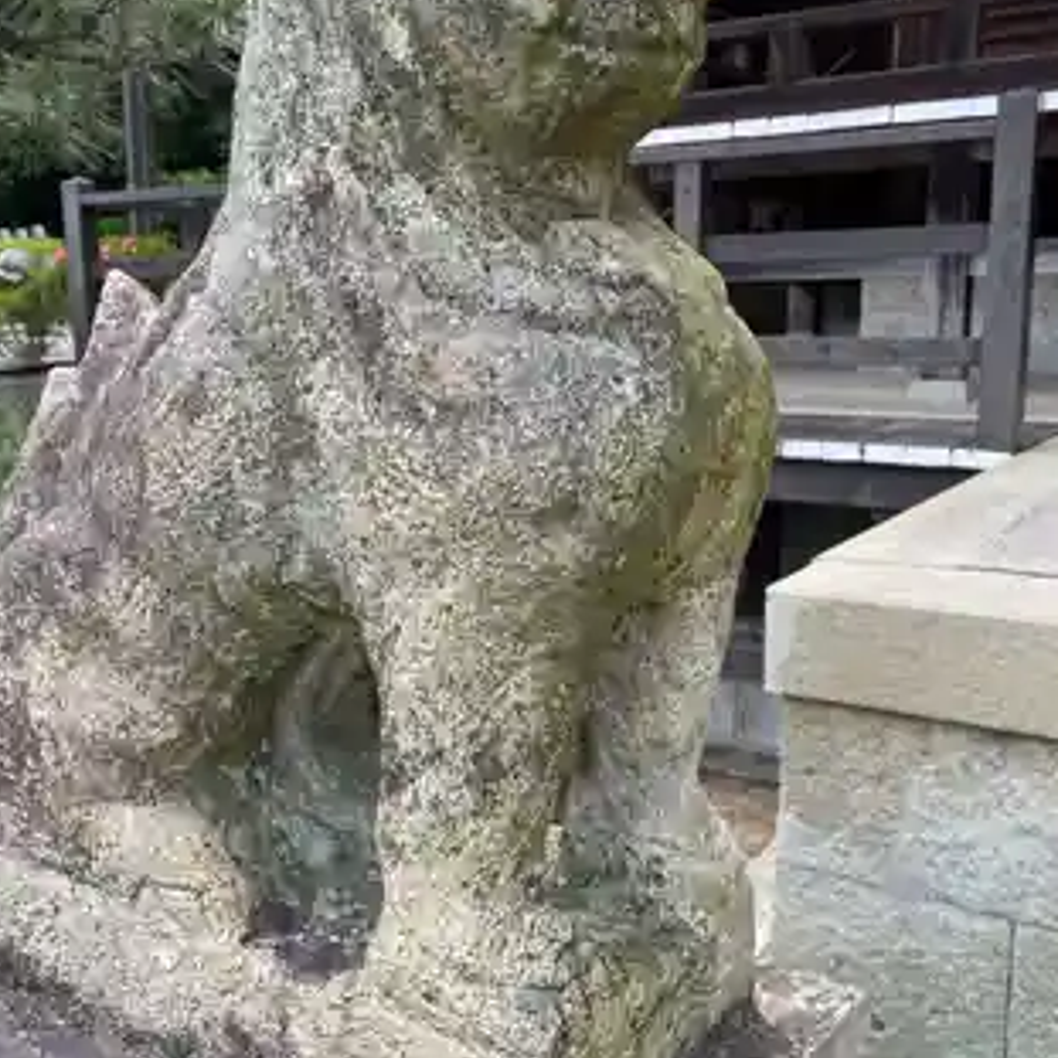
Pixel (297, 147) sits 2.7 metres from the camera.
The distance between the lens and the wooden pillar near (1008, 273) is 4.8 metres.
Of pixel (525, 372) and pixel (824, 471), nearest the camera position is pixel (525, 372).
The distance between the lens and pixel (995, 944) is 3.7 metres.
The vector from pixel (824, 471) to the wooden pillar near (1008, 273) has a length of 0.8 metres.
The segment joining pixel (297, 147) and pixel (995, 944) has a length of 2.0 metres.
